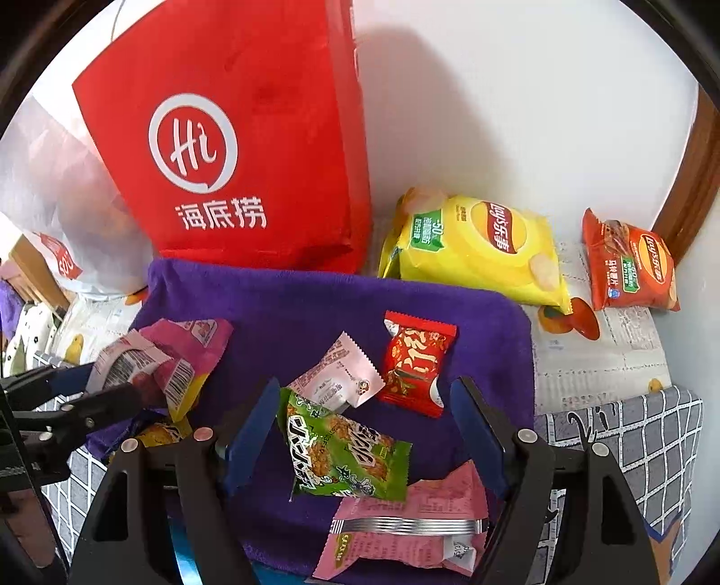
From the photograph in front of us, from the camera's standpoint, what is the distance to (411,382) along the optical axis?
0.586ft

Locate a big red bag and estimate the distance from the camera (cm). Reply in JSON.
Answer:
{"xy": [234, 149], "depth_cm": 14.4}

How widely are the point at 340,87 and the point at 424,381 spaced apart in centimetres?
18.7

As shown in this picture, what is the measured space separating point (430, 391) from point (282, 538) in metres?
0.144

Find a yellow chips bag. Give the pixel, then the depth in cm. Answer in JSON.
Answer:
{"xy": [477, 248], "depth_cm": 22.1}

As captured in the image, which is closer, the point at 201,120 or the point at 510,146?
the point at 201,120

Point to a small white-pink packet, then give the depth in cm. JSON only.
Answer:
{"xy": [338, 378], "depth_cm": 18.0}

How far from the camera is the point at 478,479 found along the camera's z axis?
0.134 meters

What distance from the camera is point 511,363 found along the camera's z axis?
172 mm

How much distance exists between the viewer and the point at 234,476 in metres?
0.064

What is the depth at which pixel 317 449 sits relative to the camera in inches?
4.90

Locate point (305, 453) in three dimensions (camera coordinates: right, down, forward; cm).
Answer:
(-3.1, 7.5, 12.6)

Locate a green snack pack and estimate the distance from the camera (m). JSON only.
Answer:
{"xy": [342, 455], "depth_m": 0.120}

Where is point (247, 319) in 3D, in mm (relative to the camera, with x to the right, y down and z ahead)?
(-105, 11, 231)

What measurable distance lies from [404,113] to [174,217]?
23.6 centimetres

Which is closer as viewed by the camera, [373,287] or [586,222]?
[373,287]

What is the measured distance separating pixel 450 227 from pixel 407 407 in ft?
0.500

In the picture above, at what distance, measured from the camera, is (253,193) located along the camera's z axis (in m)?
0.173

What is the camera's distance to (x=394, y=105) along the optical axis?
0.213 m

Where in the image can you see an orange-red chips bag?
(630, 266)

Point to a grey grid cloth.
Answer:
[630, 441]

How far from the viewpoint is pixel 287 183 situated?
164mm

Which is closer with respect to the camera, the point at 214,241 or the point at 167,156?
the point at 167,156
